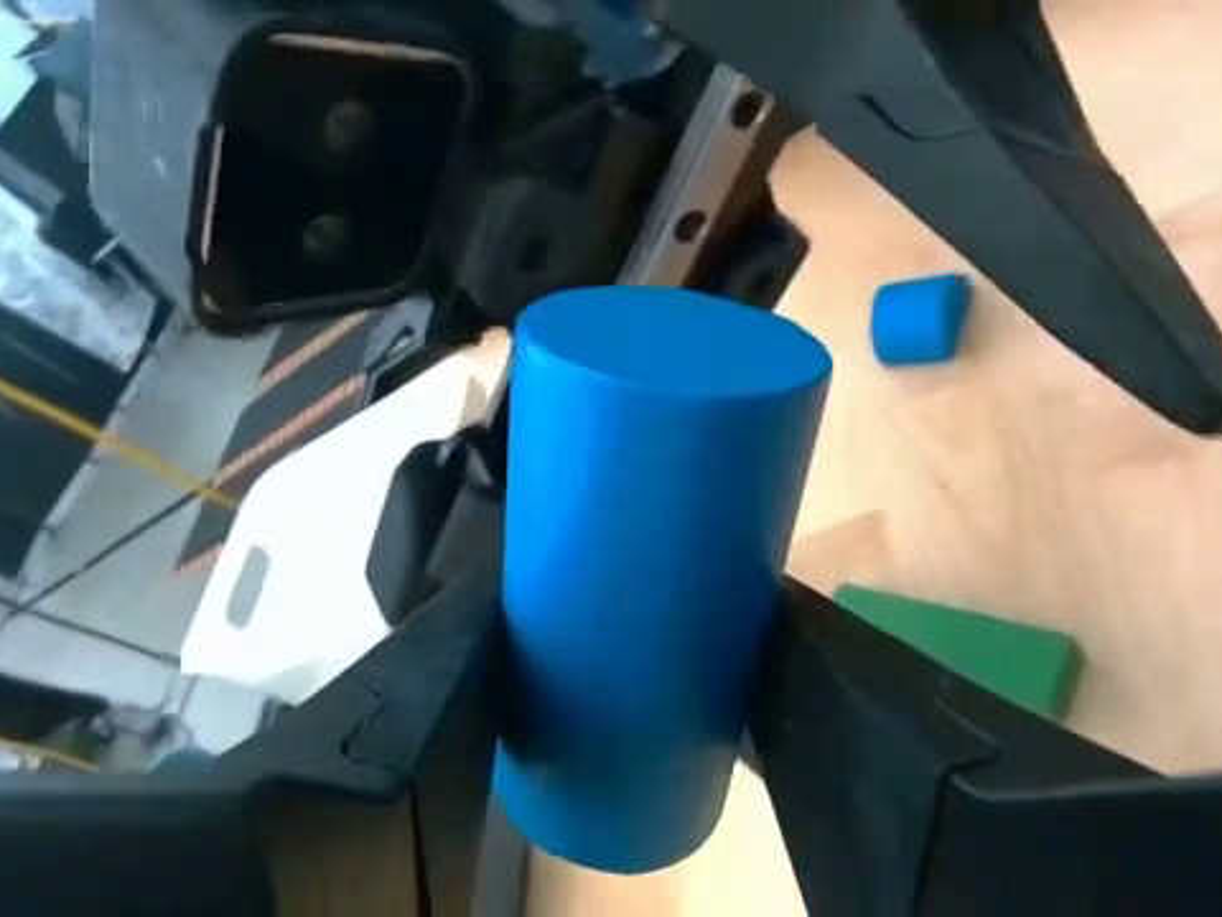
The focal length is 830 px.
Please work out how wide the blue cylinder at <668, 380> is. Tell me briefly.

About 0.029 metres, judging by the image.

Of the two, the blue cylinder at <668, 380> and the green block, which is closest to the camera? Tell me briefly.

Going with the blue cylinder.

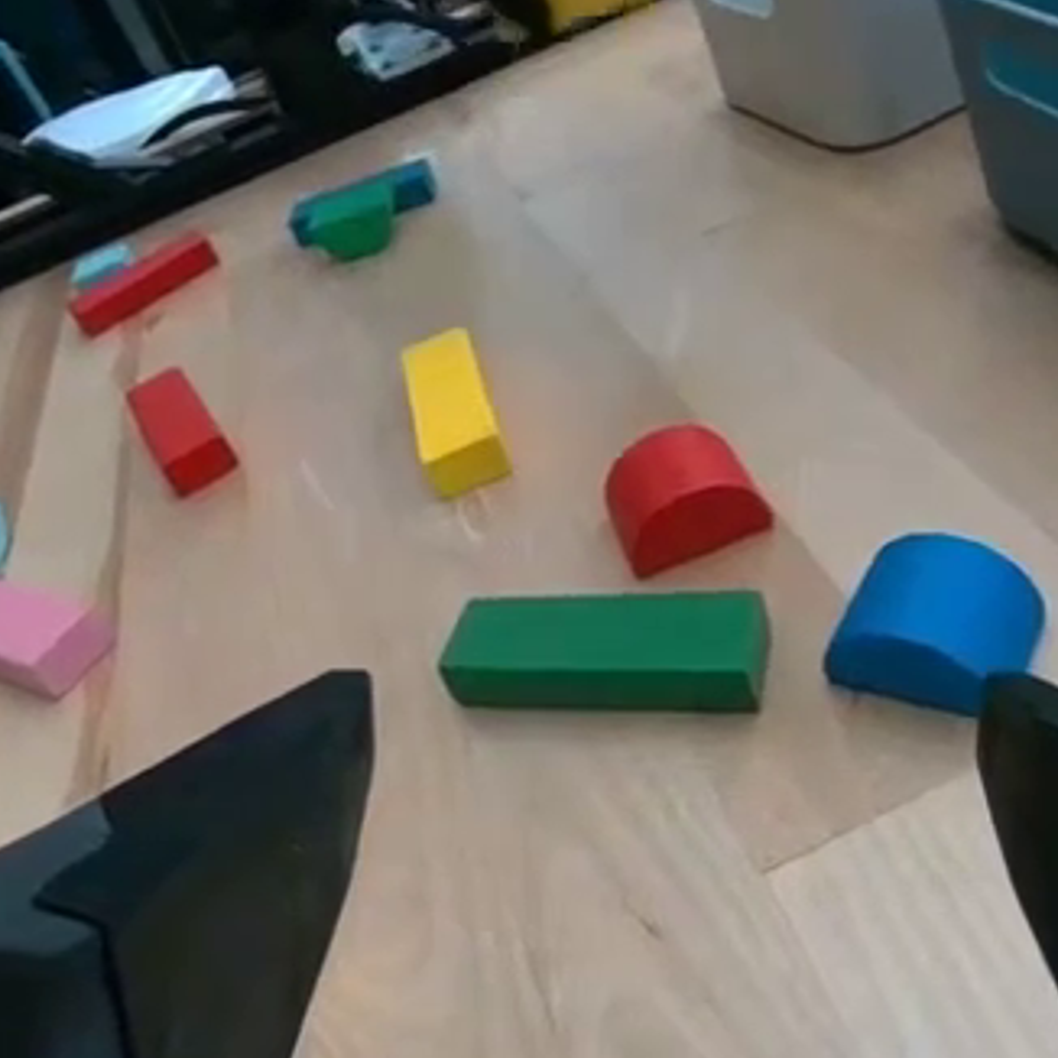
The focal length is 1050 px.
Please work out how wide the blue half-round block at <942, 621> is. Tell me briefly.

About 0.036 metres, judging by the image.

Of the two, the blue half-round block at <942, 621> and the green bar at <546, 650>, which is closest to the camera? Tell me briefly.

Going with the blue half-round block.

